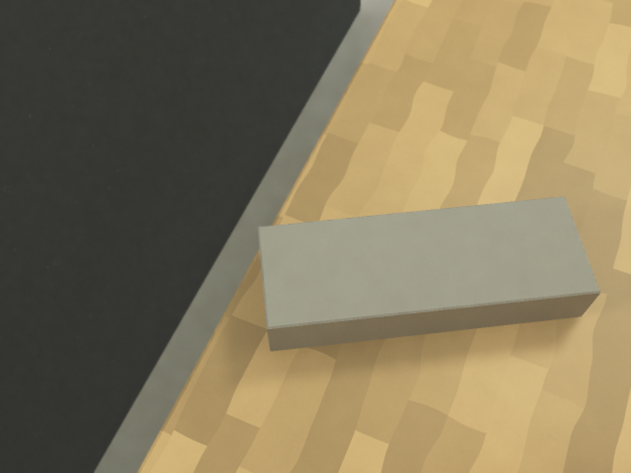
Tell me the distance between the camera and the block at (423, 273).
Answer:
34.6cm
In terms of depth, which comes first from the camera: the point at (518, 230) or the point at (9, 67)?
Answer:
the point at (518, 230)
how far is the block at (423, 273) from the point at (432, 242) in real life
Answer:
1.9cm
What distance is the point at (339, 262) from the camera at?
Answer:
34.9cm
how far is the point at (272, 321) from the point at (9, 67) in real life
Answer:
43.4cm
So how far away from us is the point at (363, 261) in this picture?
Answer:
34.9cm
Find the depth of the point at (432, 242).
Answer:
35.5cm
